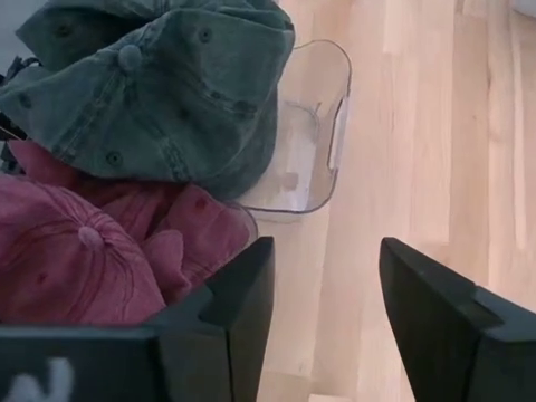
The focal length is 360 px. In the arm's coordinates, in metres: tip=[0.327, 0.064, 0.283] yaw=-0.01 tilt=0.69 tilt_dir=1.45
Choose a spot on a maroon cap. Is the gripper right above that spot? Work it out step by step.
Maroon cap: pixel (59, 257)
Where the gripper would land: (277, 305)
Gap right in the picture ≈ -0.152 m
Gap up in the picture ≈ 0.021 m
Picture right, in the arm's axes = (cos(yaw), sin(yaw)) = (cos(-0.01), sin(-0.01)) = (1.000, -0.010)
Picture up, in the arm's axes = (-sin(yaw), cos(yaw)) = (0.010, 1.000)
Move = gap right × picture right + gap up × picture up = -0.152 × (1.000, -0.010) + 0.021 × (0.010, 1.000) = (-0.152, 0.023) m
New position = tip + move = (0.327, 0.064) + (-0.152, 0.023) = (0.175, 0.087) m
Distance to move = √((-0.152)² + 0.023²) = 0.154 m
Lined up (within 0.02 m)? 0.154 ≥ 0.02, so no
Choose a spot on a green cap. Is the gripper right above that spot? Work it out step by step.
Green cap: pixel (160, 91)
Where the gripper would land: (277, 305)
Gap right in the picture ≈ -0.093 m
Gap up in the picture ≈ 0.135 m
Picture right, in the arm's axes = (cos(yaw), sin(yaw)) = (cos(-0.01), sin(-0.01)) = (1.000, -0.010)
Picture up, in the arm's axes = (-sin(yaw), cos(yaw)) = (0.010, 1.000)
Move = gap right × picture right + gap up × picture up = -0.093 × (1.000, -0.010) + 0.135 × (0.010, 1.000) = (-0.092, 0.136) m
New position = tip + move = (0.327, 0.064) + (-0.092, 0.136) = (0.235, 0.200) m
Distance to move = √((-0.092)² + 0.136²) = 0.164 m
Lined up (within 0.02 m)? 0.164 ≥ 0.02, so no
